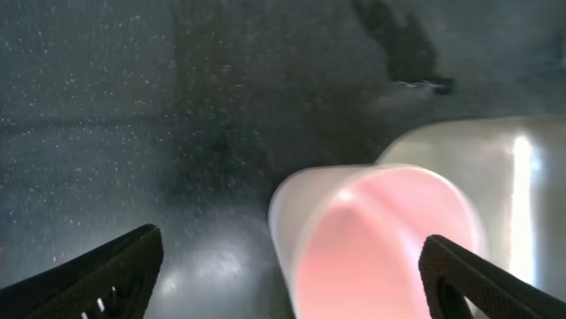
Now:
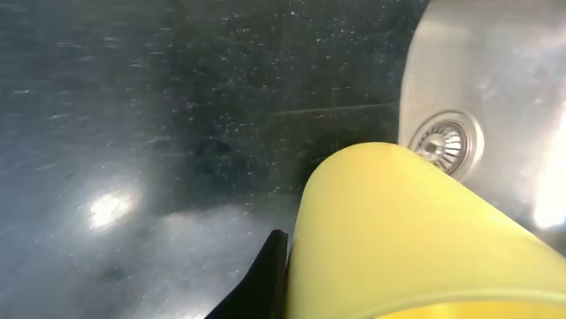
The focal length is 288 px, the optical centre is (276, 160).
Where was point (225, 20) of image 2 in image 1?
[232, 213]
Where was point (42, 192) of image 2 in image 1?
out of view
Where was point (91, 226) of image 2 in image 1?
out of view
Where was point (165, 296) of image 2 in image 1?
out of view
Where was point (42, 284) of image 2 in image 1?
out of view
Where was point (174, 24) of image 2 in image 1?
[200, 219]
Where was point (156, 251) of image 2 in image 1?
out of view
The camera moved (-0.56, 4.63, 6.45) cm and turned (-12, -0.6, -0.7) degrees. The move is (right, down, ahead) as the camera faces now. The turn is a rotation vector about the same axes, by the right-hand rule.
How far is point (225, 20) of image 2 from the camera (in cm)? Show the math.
Same point in image 1: (232, 213)
Lens distortion: small
Without the rotation = (232, 213) rotated by (12, 0.6, 0.7) degrees = (236, 152)
Shift in y = 152 - 20 = 132 px
Pixels from centre = 152 - 160 = -8 px
Depth = (focal length * move down - pixels from centre * move ahead) / shift = (288 * 4.63 - (-8) * 6.45) / 132 = (1333.44 - (-51.6)) / 132 = 1385.04 / 132 = 10.5 cm
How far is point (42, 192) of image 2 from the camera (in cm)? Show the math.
Same point in image 1: out of view, so can't triangulate
Depth by eye: about 10.3 cm
